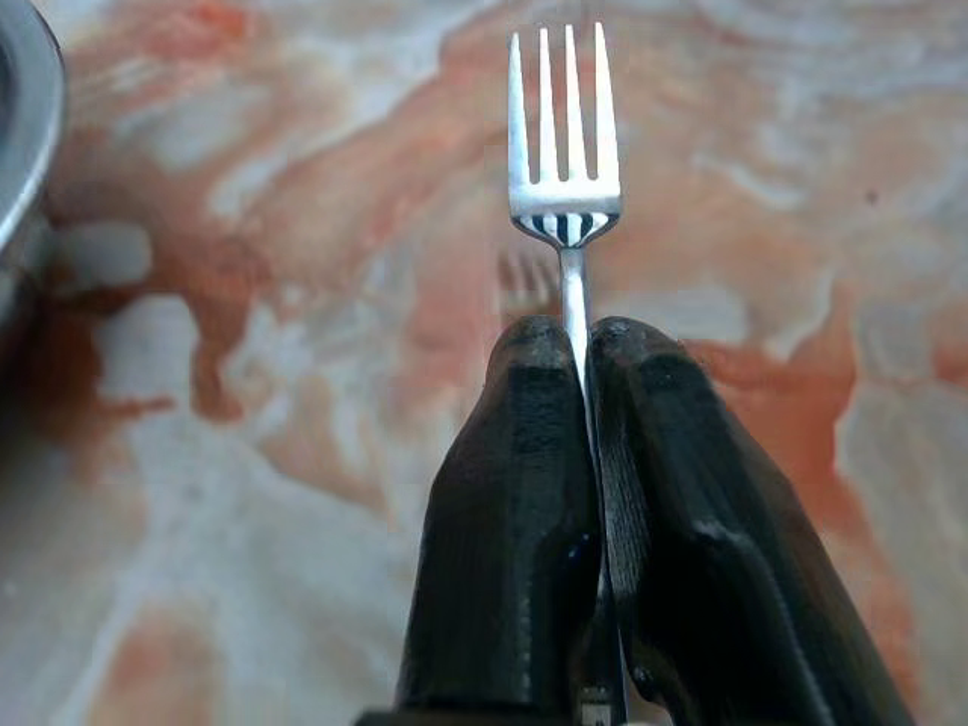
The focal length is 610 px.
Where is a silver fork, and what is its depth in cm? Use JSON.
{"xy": [566, 212], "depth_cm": 13.1}
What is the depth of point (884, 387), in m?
0.139
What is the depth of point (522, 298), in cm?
14.9
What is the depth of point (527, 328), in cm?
10.8
